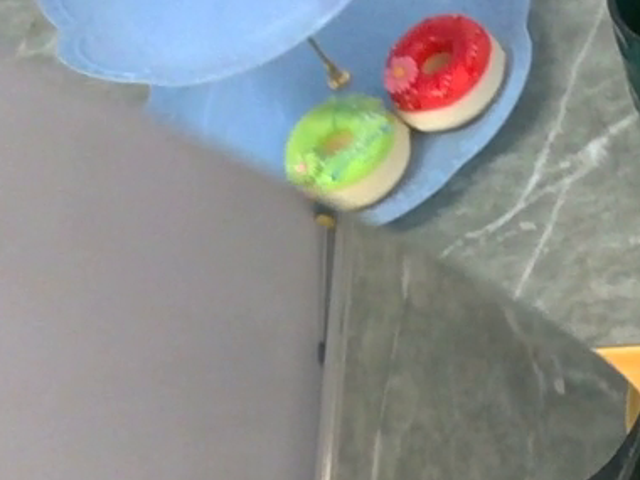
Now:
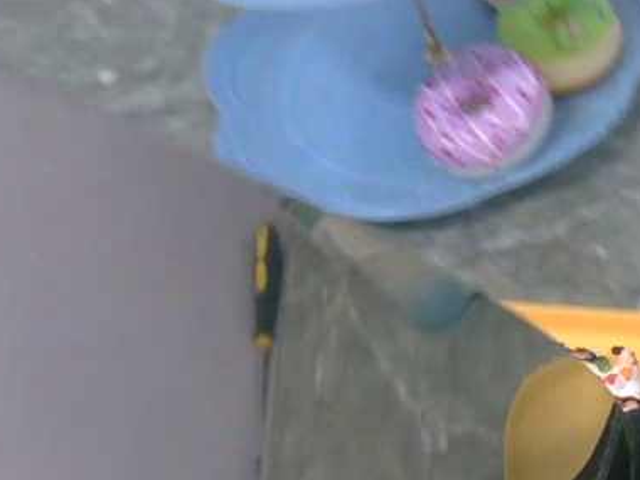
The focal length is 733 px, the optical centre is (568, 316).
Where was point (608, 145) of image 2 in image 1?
[450, 187]
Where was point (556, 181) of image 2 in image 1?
[405, 229]
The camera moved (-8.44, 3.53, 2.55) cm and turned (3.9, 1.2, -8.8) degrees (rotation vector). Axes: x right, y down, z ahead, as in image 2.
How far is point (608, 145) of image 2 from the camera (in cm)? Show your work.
In image 1: (450, 187)
Lens distortion: small
Without the rotation = (450, 187) rotated by (-3.9, -1.2, 8.8) degrees = (453, 220)
Disparity in x = 453 - 608 = -155 px
Pixels from centre = 453 - 568 = -115 px
Depth = (focal length * move right - pixels from centre * move ahead) / disparity = (733 * (-8.44) - (-115) * 2.55) / (-155) = (-6186.52 - (-293.25)) / (-155) = -5893.27 / (-155) = 38.0 cm
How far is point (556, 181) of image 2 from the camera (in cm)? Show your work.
In image 1: (405, 229)
Lens distortion: small
Without the rotation = (405, 229) rotated by (-3.9, -1.2, 8.8) degrees = (401, 254)
Disparity in x = 401 - 556 = -155 px
Pixels from centre = 401 - 568 = -167 px
Depth = (focal length * move right - pixels from centre * move ahead) / disparity = (733 * (-8.44) - (-167) * 2.55) / (-155) = (-6186.52 - (-425.85)) / (-155) = -5760.67 / (-155) = 37.2 cm
